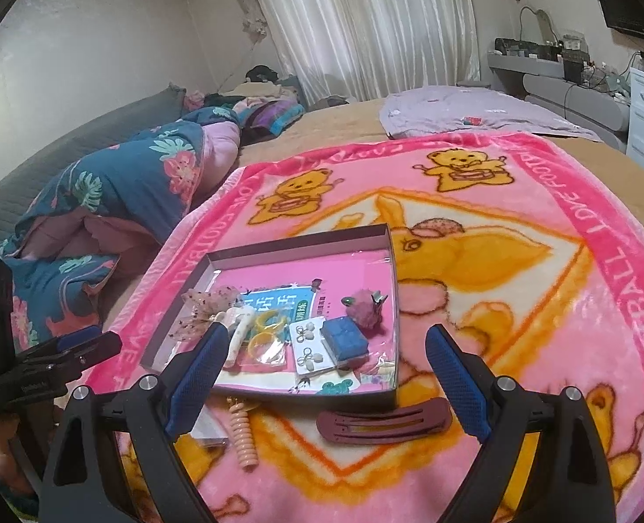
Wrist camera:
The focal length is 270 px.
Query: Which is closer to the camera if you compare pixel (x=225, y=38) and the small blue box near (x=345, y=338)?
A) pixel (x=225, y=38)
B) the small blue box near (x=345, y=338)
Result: B
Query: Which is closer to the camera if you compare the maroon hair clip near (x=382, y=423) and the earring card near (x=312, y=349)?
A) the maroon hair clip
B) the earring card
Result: A
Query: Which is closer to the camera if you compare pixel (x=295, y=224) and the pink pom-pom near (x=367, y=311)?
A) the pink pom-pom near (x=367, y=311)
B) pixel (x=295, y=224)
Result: A
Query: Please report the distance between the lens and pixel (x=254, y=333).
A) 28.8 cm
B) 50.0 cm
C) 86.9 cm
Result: A
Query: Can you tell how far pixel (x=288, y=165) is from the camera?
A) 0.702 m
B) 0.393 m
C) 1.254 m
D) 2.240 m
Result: A
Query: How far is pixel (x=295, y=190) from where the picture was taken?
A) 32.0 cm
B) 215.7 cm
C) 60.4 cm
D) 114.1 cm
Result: C
